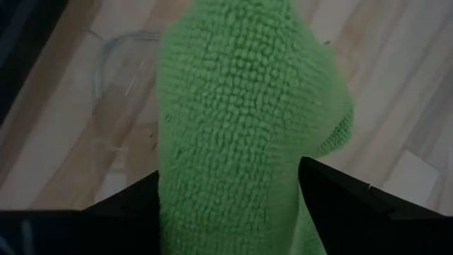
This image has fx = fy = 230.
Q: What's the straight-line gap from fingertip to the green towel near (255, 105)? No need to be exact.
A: 4 centimetres
